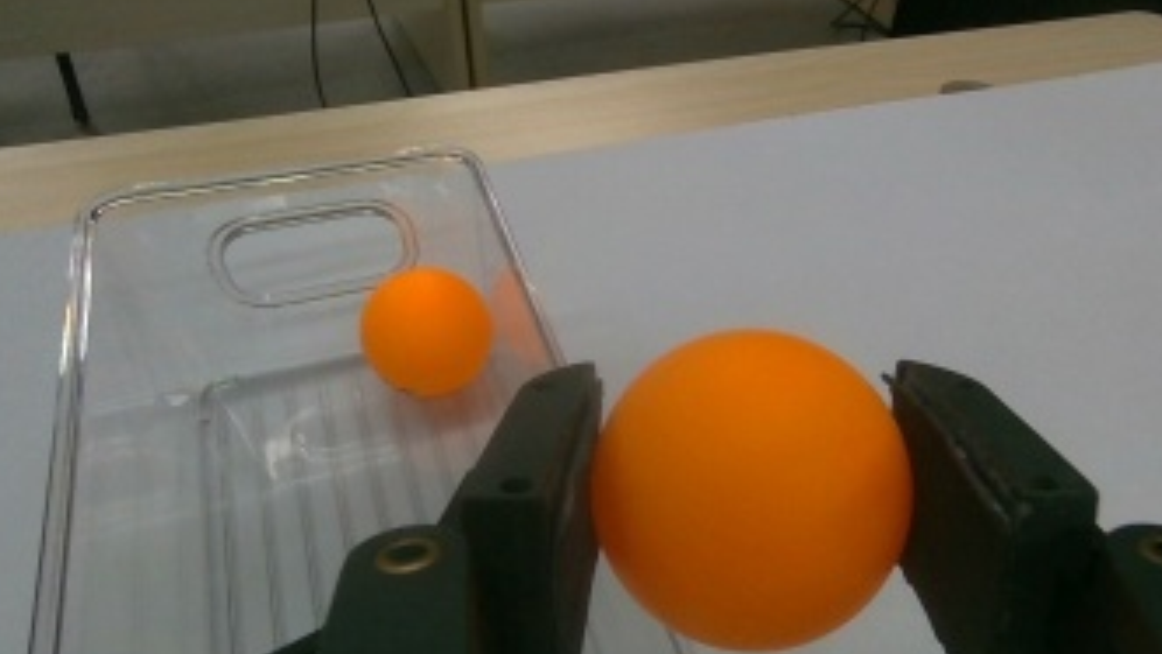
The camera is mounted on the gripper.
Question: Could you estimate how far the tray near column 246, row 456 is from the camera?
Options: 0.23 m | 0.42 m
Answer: 0.23 m

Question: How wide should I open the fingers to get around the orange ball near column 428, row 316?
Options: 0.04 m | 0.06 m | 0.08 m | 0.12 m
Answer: 0.04 m

